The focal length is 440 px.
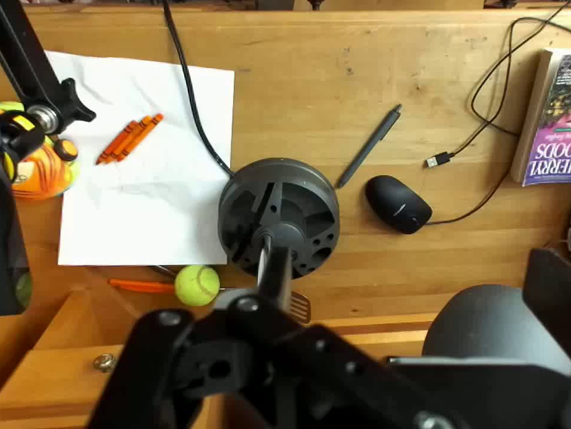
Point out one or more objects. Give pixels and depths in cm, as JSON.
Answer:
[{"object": "tennis ball", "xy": [196, 285], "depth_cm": 62.4}, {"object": "black mouse", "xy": [397, 204], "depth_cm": 59.7}, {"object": "pen", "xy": [369, 146], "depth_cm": 58.1}]

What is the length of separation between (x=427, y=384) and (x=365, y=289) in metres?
0.630

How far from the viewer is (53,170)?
0.555 m

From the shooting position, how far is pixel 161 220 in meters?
0.628

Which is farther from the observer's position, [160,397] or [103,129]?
[103,129]

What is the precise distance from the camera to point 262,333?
4.07 inches

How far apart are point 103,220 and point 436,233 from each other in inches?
18.88

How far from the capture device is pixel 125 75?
1.787ft

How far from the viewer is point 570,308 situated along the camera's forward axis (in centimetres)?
12.4

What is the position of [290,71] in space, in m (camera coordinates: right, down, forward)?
(0.007, -0.177, 0.542)

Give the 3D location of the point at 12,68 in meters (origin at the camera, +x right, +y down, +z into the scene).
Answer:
(-0.175, -0.094, 0.298)

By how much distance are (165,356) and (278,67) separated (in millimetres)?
492

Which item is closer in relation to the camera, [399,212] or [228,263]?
[399,212]

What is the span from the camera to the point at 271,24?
517 millimetres

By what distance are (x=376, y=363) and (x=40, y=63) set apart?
315 millimetres

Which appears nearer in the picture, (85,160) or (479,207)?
(85,160)

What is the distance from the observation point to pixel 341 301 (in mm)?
711

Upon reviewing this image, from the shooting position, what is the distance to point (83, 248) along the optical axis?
1.995ft
